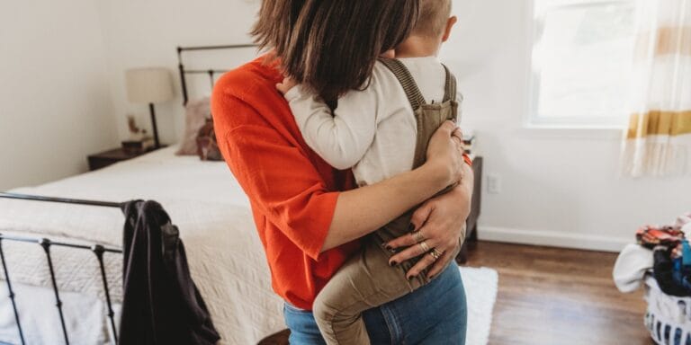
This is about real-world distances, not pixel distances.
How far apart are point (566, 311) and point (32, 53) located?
3.75 metres

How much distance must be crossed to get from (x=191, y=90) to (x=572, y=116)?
9.05 feet

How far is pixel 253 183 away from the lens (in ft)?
2.06

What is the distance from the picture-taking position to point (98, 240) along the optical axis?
1604mm

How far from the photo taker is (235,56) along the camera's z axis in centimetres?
340

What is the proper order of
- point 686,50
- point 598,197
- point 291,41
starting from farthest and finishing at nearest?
1. point 598,197
2. point 686,50
3. point 291,41

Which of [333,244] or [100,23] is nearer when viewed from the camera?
[333,244]

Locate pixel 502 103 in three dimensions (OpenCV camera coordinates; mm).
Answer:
(958, -420, 2783)

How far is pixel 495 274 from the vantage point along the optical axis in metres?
2.55

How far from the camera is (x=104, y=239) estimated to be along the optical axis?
1602 millimetres

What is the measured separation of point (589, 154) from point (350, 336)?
2443 mm

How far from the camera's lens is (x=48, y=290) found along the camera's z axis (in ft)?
5.41

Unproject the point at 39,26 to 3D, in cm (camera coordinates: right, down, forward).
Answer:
(-219, -105, 327)

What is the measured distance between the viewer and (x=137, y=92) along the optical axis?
3406 millimetres

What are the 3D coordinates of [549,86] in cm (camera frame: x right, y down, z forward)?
(124, -52, 278)

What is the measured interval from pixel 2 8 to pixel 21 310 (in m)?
2.31

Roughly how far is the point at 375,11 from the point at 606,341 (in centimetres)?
197

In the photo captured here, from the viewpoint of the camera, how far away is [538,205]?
2871 mm

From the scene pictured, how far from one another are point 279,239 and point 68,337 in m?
1.38

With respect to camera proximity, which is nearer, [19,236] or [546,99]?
[19,236]

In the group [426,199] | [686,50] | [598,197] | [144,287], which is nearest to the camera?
[426,199]

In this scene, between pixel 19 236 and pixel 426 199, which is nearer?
pixel 426 199

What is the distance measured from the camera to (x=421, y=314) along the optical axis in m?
0.76
